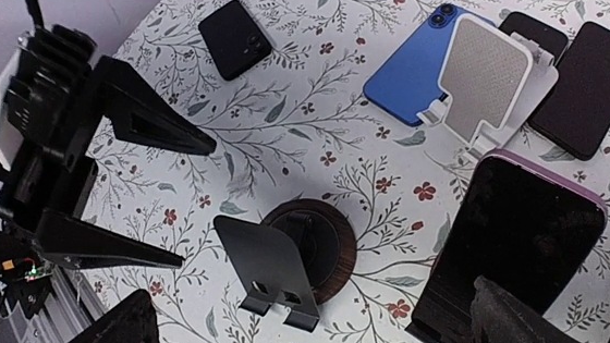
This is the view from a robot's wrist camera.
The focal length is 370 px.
fingertips—the phone stand at pixel (292, 259) distance?
Options: 4 cm | 9 cm | 6 cm | 14 cm
Answer:
14 cm
The blue phone at pixel (403, 86) is how far from the camera?
Options: 62 cm | 19 cm | 112 cm | 34 cm
Answer:
34 cm
what's the side-to-side gap from the fingers to the black phone at pixel (236, 43)
Options: left: 9 cm | right: 9 cm
Answer:
left: 9 cm
can u tell if the blue phone at pixel (403, 86) is left or right of gripper
Options: left | right
Answer:
right
